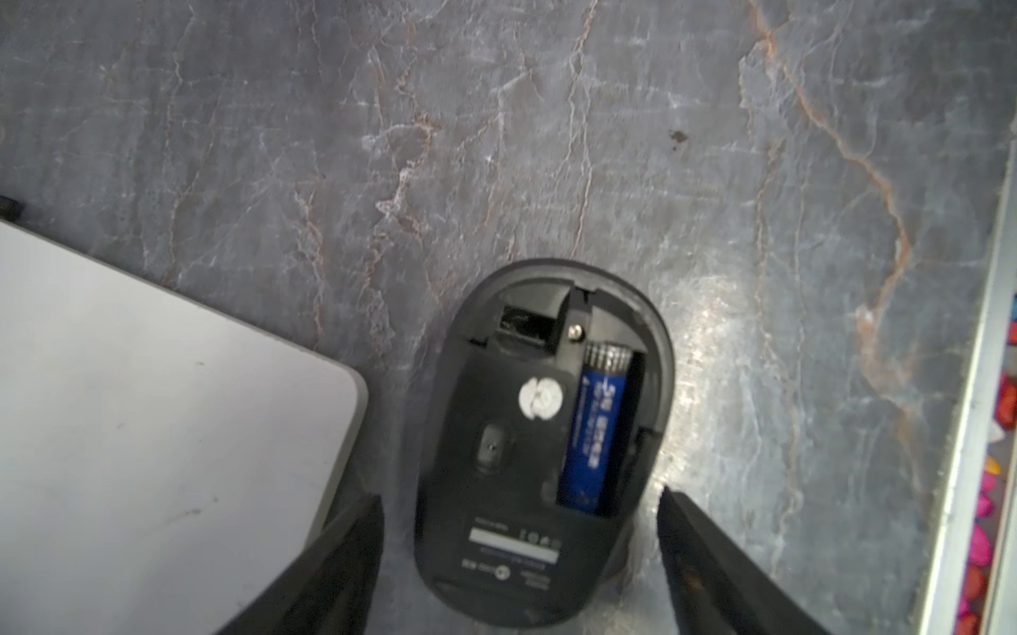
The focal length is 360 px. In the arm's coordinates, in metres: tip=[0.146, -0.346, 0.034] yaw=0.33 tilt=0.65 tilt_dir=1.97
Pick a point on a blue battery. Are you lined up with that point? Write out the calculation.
Blue battery: pixel (605, 358)
Where the gripper would land if lowered straight down: (513, 514)
Error right in the image ≈ 0.025 m
Error up in the image ≈ 0.038 m
Image right, in the arm's axes = (cos(yaw), sin(yaw)) = (cos(0.33), sin(0.33)) = (0.946, 0.324)
Image up, in the arm's axes = (-sin(yaw), cos(yaw)) = (-0.324, 0.946)
Move = error right × image right + error up × image up = 0.025 × (0.946, 0.324) + 0.038 × (-0.324, 0.946) = (0.011, 0.044) m
New position = tip + move = (0.146, -0.346) + (0.011, 0.044) = (0.157, -0.302) m
Distance to move = √(0.011² + 0.044²) = 0.045 m
Lined up (within 0.02 m)? 0.045 ≥ 0.02, so no
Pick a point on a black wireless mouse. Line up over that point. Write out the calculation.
Black wireless mouse: pixel (549, 408)
Where the gripper would land if lowered straight down: (513, 514)
Error right in the image ≈ 0.009 m
Error up in the image ≈ 0.026 m
Image right, in the arm's axes = (cos(yaw), sin(yaw)) = (cos(0.33), sin(0.33)) = (0.946, 0.324)
Image up, in the arm's axes = (-sin(yaw), cos(yaw)) = (-0.324, 0.946)
Move = error right × image right + error up × image up = 0.009 × (0.946, 0.324) + 0.026 × (-0.324, 0.946) = (0.000, 0.028) m
New position = tip + move = (0.146, -0.346) + (0.000, 0.028) = (0.146, -0.318) m
Distance to move = √(0.000² + 0.028²) = 0.028 m
Already lined up (within 0.02 m)? 0.028 ≥ 0.02, so no
